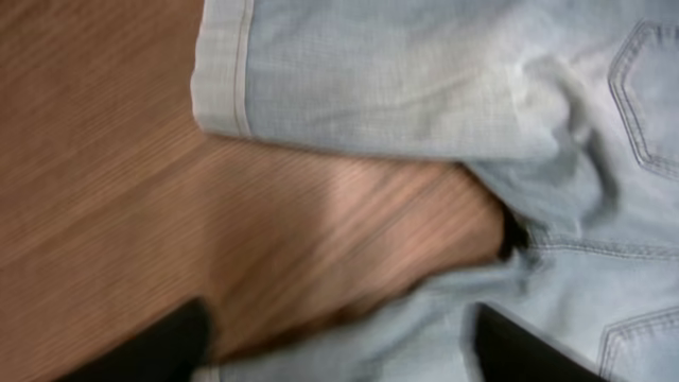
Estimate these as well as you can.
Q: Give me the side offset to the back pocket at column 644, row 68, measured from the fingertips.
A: Right by 251 millimeters.
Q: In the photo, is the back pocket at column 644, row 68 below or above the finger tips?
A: Above.
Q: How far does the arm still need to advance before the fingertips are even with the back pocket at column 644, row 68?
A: 228 millimeters.
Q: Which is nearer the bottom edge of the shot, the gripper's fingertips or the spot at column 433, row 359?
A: The spot at column 433, row 359.
